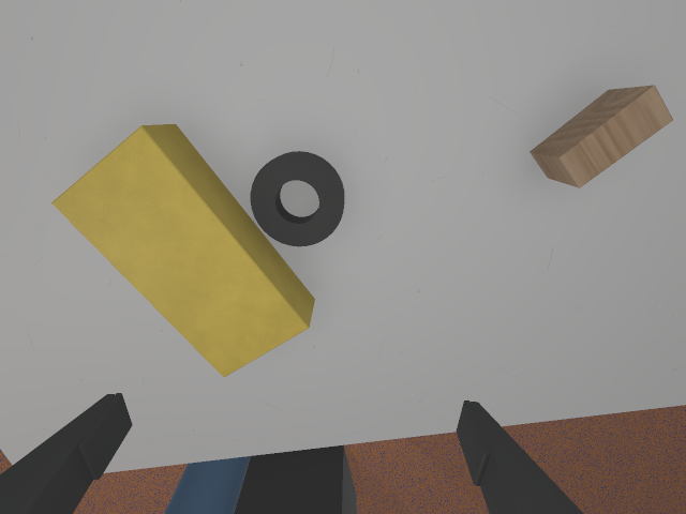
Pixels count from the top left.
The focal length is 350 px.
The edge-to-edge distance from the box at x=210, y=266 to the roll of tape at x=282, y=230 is 0.9 cm.
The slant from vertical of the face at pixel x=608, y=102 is 0 degrees.
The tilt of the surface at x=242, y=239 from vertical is 1 degree.
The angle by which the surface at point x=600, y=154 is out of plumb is 90 degrees.
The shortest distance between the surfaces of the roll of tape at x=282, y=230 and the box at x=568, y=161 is 13.8 cm.
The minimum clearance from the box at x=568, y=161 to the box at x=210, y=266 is 20.2 cm.
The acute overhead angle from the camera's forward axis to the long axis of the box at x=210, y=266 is 37 degrees.
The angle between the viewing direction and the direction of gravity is 22 degrees.
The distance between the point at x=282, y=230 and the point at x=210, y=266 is 5.7 cm.
